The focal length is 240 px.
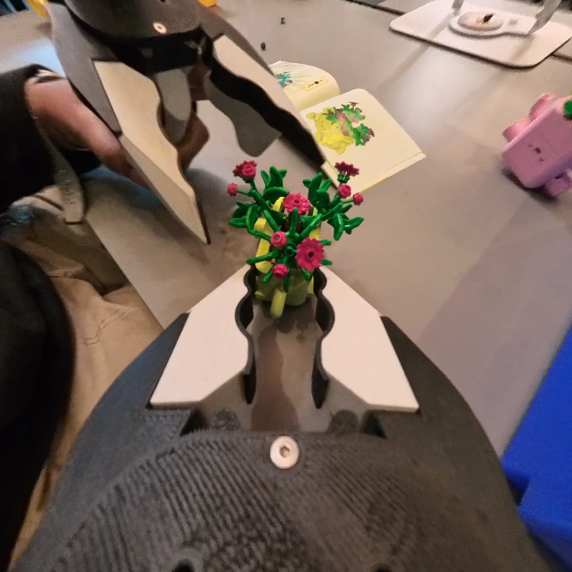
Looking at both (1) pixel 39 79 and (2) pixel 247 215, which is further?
(1) pixel 39 79

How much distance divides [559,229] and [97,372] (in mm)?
393

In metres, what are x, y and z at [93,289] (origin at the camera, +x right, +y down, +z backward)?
(-0.203, 0.003, -0.252)

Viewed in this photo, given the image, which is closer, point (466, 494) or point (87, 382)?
point (466, 494)

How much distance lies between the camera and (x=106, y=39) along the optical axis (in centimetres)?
12.5

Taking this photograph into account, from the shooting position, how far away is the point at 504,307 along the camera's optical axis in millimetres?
166

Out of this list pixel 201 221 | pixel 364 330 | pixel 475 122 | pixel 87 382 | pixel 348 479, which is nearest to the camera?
pixel 348 479

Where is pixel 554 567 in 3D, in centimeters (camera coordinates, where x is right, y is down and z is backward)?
(12.1, 12.7, -10.8)

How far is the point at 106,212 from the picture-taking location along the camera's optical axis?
0.732 feet

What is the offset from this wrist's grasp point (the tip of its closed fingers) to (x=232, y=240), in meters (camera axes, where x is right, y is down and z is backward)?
(-0.045, -0.024, -0.050)

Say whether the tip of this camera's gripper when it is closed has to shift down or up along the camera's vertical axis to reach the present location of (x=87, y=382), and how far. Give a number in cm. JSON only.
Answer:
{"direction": "down", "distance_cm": 9.2}

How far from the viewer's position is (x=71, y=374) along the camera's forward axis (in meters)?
0.195

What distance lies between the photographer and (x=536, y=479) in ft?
0.326

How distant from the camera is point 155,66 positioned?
147mm

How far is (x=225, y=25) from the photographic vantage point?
0.161 metres

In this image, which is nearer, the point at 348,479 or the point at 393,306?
the point at 348,479

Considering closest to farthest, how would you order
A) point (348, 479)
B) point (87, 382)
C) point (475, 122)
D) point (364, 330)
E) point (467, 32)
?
point (348, 479) < point (364, 330) < point (87, 382) < point (475, 122) < point (467, 32)

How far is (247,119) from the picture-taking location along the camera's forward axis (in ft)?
0.606

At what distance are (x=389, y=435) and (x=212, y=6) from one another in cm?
73.1

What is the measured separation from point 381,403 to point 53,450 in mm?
242

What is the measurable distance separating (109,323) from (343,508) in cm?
24.1

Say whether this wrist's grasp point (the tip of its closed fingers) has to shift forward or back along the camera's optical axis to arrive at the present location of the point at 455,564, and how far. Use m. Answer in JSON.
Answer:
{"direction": "back", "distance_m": 0.115}

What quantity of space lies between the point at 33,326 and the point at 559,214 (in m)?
0.424

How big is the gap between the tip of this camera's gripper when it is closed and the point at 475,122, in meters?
0.289

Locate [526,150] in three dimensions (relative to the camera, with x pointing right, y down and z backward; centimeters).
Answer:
(20.2, -11.4, -20.2)

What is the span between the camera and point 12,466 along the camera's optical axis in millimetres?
150

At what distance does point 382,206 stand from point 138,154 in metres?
0.186
